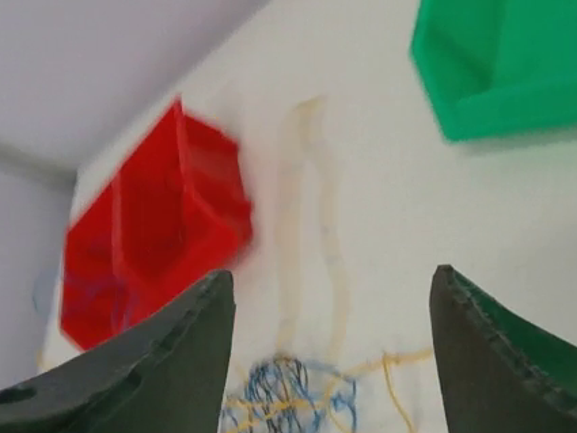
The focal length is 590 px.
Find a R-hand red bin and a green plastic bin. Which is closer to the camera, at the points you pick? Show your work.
R-hand red bin: pixel (160, 231), depth ≈ 62.3 cm
Green plastic bin: pixel (532, 40), depth ≈ 40.3 cm
Compare the depths: 40.3 < 62.3
Closer: green plastic bin
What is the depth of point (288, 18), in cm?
66.4
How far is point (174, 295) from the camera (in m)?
0.561
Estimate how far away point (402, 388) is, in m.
0.385
